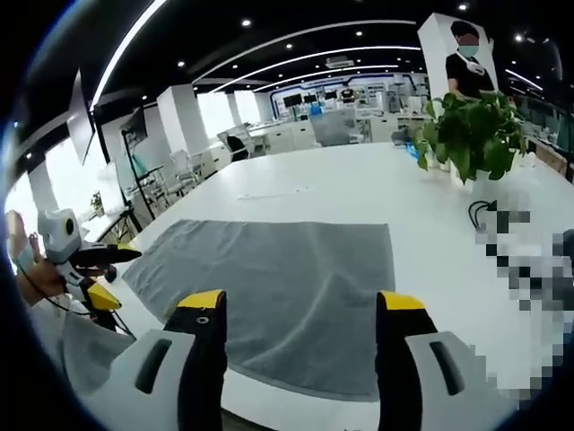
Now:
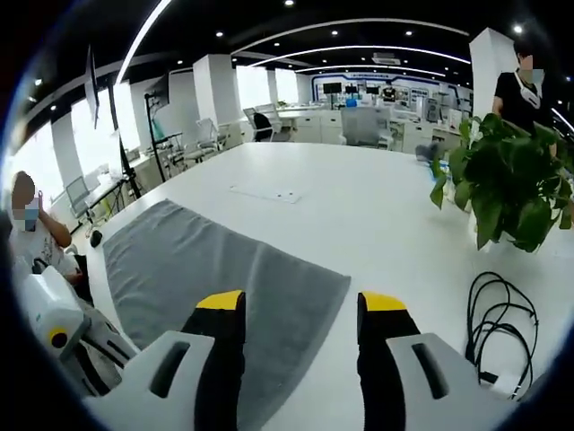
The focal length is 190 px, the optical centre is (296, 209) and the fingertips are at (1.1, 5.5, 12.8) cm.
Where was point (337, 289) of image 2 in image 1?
[381, 234]
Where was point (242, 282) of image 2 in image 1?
[309, 251]
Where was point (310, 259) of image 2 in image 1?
[351, 222]
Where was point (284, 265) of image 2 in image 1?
[335, 231]
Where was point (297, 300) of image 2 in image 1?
[359, 248]
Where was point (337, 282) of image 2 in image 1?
[379, 230]
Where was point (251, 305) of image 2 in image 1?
[327, 263]
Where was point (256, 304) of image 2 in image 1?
[330, 260]
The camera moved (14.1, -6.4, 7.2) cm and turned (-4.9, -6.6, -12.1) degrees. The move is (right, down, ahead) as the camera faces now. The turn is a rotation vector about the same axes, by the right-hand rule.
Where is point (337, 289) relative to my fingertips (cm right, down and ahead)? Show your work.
Match in image 1: (381, 234)
Lens distortion: too large to triangulate
Depth by eye: about 27.2 cm
Right of the camera: about 6.3 cm
Down from the camera: about 12.5 cm
Offset = (right, down, depth) - fingertips = (6.3, 12.5, 27.2) - (1.1, 5.5, 12.8) = (5.2, 7.0, 14.4) cm
Would the fingertips close on that exact spot? no
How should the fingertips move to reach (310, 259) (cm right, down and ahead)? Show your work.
Match in image 1: (351, 222)
Lens distortion: small
Corrected for the turn = (351, 222) rotated by (4.9, 6.6, 12.1) degrees = (373, 220)
Parallax in x = 373 - 310 = 63 px
Pixels from centre = 373 - 296 = 77 px
Depth = (focal length * move right - pixels from centre * move ahead) / parallax = (190 * 14.1 - 77 * 7.2) / 63 = (2679 - 554.4) / 63 = 2124.6 / 63 = 33.7 cm
Right of the camera: about 2.5 cm
Down from the camera: about 9.2 cm
Offset = (right, down, depth) - fingertips = (2.5, 9.2, 33.7) - (1.1, 5.5, 12.8) = (1.4, 3.7, 20.9) cm
Would the fingertips close on that exact spot? no
